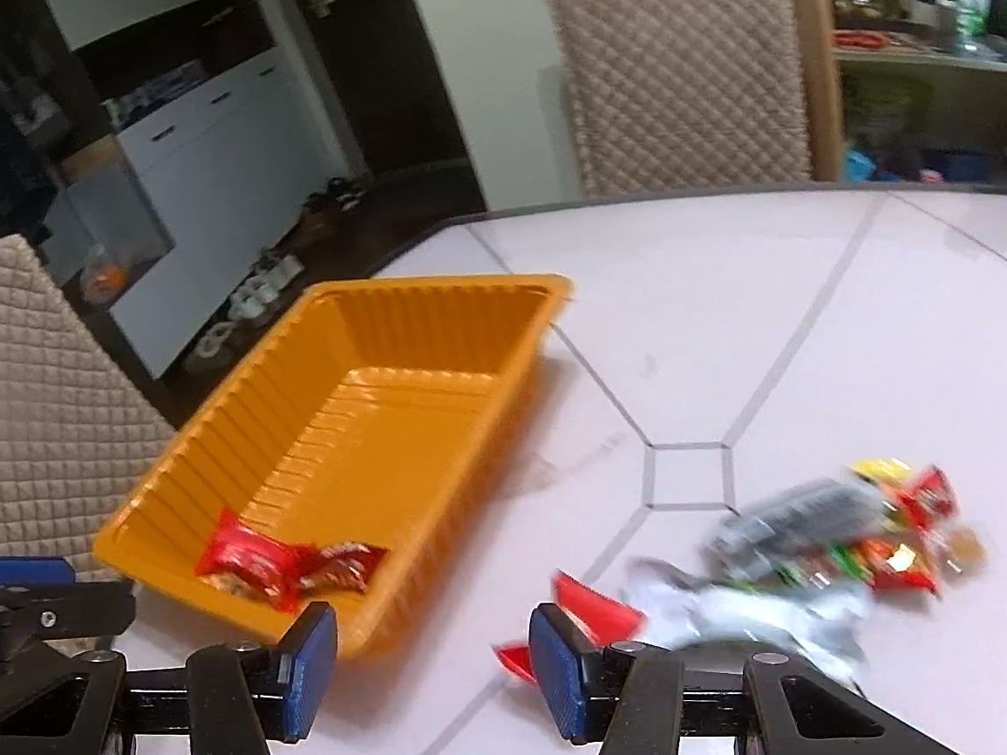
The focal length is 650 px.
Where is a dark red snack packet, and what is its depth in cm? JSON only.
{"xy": [267, 564], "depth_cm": 35.2}
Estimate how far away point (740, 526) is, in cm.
27.3
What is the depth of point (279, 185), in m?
2.681
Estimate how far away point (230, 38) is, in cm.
239.2
